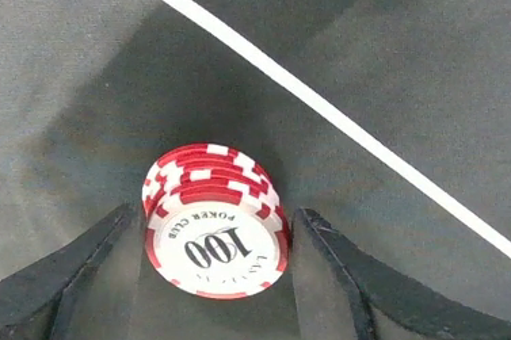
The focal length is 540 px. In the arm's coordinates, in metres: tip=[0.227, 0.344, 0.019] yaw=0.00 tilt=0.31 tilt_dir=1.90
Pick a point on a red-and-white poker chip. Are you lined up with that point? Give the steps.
Red-and-white poker chip: at (218, 229)
Spot straight below the gripper: (215, 217)
Error right in the image ≈ 0.002 m
Error up in the image ≈ 0.004 m
Image right, in the arm's axes = (cos(yaw), sin(yaw)) = (cos(0.00), sin(0.00)) = (1.000, 0.000)
Image up, in the arm's axes = (-sin(yaw), cos(yaw)) = (0.000, 1.000)
Move = error right × image right + error up × image up = 0.002 × (1.000, 0.000) + 0.004 × (0.000, 1.000) = (0.002, 0.004) m
New position = tip + move = (0.227, 0.344) + (0.002, 0.004) = (0.229, 0.348) m
Distance to move = √(0.002² + 0.004²) = 0.004 m
Lined up (within 0.02 m)? 0.004 < 0.02, so yes
